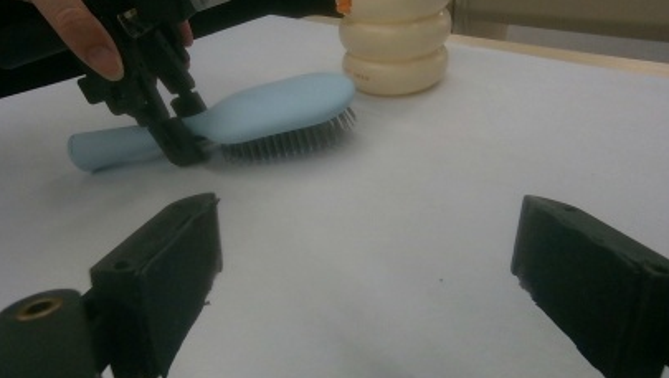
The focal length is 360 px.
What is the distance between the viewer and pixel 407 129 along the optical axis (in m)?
0.29

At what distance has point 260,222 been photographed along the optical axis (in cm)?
22.1

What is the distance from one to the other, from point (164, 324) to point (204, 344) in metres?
0.11

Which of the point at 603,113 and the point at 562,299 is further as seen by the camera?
the point at 603,113

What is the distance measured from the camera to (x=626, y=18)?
51.44 inches

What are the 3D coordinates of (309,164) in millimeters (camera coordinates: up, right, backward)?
(18, -18, -264)

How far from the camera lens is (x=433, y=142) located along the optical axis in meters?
0.27

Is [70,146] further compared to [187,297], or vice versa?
[70,146]

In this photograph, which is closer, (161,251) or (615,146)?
(161,251)

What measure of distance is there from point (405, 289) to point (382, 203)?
64mm

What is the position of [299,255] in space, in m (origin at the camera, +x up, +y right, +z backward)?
(-0.036, -0.019, -0.199)

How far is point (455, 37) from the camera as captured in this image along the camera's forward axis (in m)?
0.52

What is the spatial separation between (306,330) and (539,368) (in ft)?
0.32

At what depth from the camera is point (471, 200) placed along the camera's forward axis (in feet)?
0.72

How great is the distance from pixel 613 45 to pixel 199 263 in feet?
6.00

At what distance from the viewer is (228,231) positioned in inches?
8.57

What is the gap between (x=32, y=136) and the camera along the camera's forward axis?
0.34 meters

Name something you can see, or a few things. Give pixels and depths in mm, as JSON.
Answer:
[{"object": "bristles", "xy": [284, 141], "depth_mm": 287}]
